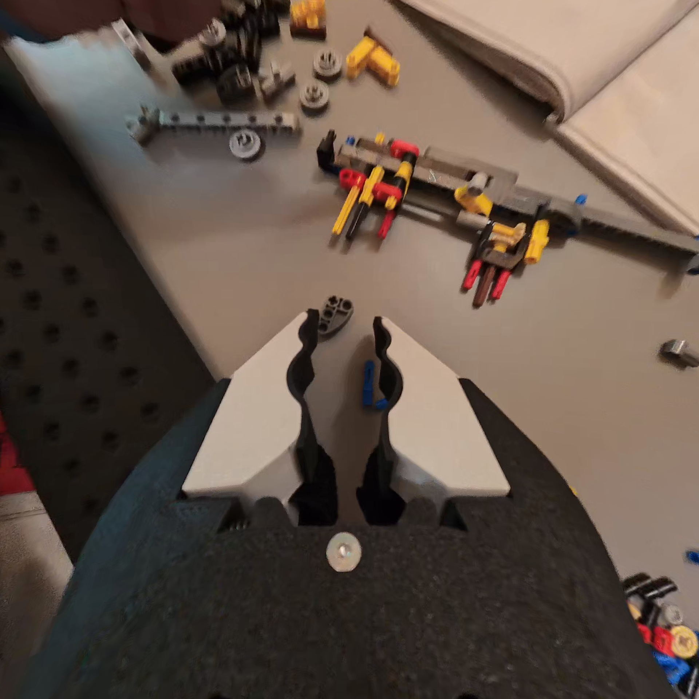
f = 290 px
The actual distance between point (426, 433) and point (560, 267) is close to 15.1 centimetres.
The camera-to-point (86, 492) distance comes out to 13.9 centimetres.
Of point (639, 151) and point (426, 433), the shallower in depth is point (426, 433).
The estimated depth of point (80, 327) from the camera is 15.0 centimetres.
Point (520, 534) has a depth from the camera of 5.5 centimetres.
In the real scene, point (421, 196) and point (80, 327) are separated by 19.9 centimetres, point to point.
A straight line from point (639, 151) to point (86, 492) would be 34.5 centimetres long.
